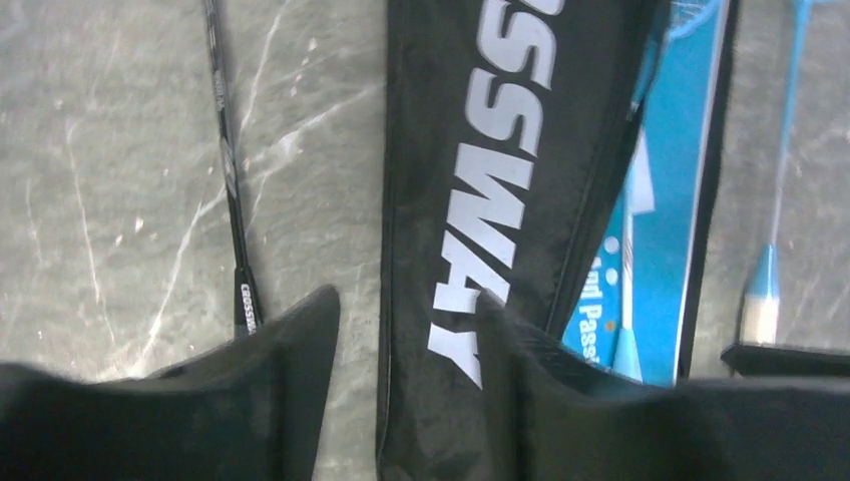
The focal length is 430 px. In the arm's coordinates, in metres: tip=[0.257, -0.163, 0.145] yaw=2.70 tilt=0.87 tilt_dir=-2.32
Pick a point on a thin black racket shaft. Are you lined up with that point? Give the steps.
Thin black racket shaft: pixel (246, 301)
Spot straight below the gripper: (343, 255)
Error right in the picture ≈ -0.058 m
Error up in the picture ≈ -0.026 m
Picture right, in the arm's axes = (cos(yaw), sin(yaw)) = (cos(2.70), sin(2.70)) = (-0.904, 0.427)
Picture up, in the arm's axes = (-sin(yaw), cos(yaw)) = (-0.427, -0.904)
Move = error right × picture right + error up × picture up = -0.058 × (-0.904, 0.427) + (-0.026) × (-0.427, -0.904) = (0.064, -0.001) m
Target = tip + move = (0.257, -0.163) + (0.064, -0.001) = (0.321, -0.164) m
Distance to move = √(0.064² + (-0.001)²) = 0.064 m
Lined up (within 0.02 m)? 0.064 ≥ 0.02, so no
